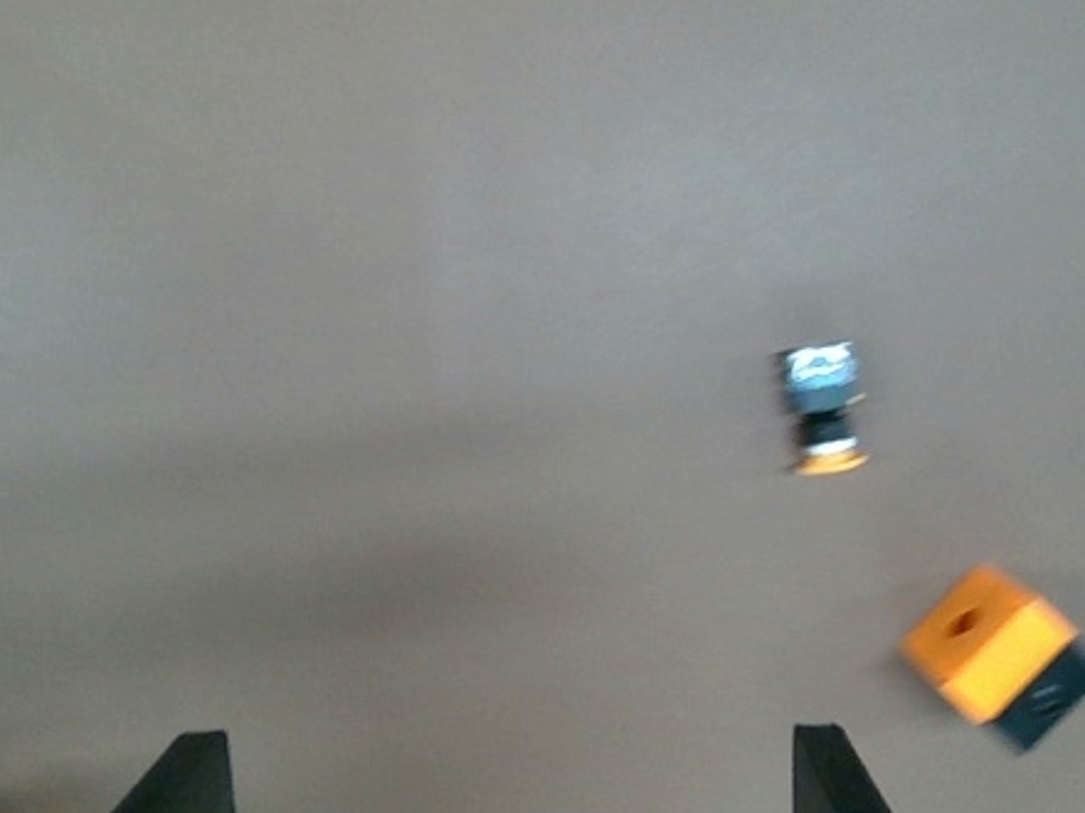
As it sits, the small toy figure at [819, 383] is 0.024 m tall.
